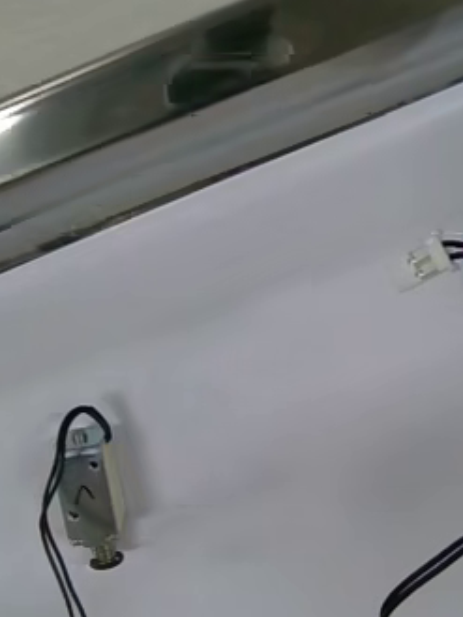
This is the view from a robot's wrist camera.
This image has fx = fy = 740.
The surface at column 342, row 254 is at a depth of 14.3 cm.
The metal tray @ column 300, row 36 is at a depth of 10.8 cm.
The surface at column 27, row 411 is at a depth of 15.1 cm.
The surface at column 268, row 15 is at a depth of 10.7 cm.
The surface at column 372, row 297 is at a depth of 14.5 cm.
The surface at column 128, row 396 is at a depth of 15.0 cm.
